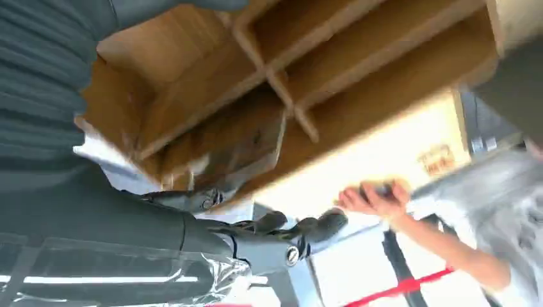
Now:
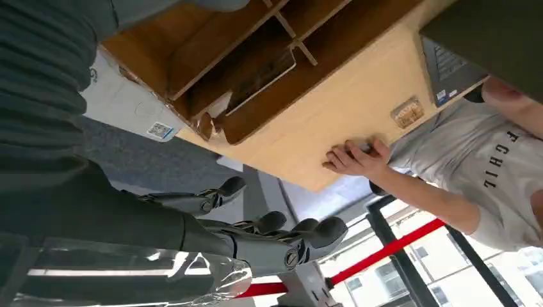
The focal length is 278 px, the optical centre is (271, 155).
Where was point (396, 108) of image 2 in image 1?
[423, 155]
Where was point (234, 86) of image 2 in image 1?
[214, 150]
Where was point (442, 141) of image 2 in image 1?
[473, 187]
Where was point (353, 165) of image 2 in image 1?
[367, 210]
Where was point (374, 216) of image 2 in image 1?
[390, 246]
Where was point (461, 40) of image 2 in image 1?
[511, 100]
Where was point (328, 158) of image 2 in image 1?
[341, 199]
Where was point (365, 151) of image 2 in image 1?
[382, 194]
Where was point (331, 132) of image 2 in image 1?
[346, 174]
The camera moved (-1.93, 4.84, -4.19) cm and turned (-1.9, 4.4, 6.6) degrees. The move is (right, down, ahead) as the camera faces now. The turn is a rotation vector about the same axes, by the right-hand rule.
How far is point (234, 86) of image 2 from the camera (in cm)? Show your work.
Match in image 1: (214, 150)
Lens distortion: small
With the camera's turn undone = (214, 150) rotated by (1.9, -4.4, -6.6) degrees = (191, 149)
Disparity in y = 149 − 86 = 63 px
Pixels from centre = 149 − 155 = -6 px
Depth = (focal length × move down − pixels from centre × move ahead) / disparity = (278 × 4.84 − (-6) × (-4.19)) / 63 = (1345.52 − 25.14) / 63 = 1320.38 / 63 = 21.0 cm
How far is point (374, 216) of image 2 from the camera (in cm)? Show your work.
Match in image 1: (390, 246)
Lens distortion: small
With the camera's turn undone = (390, 246) rotated by (1.9, -4.4, -6.6) degrees = (373, 221)
Disparity in y = 221 − 216 = 5 px, too small to triangulate
Depth ≈ 333.5 cm
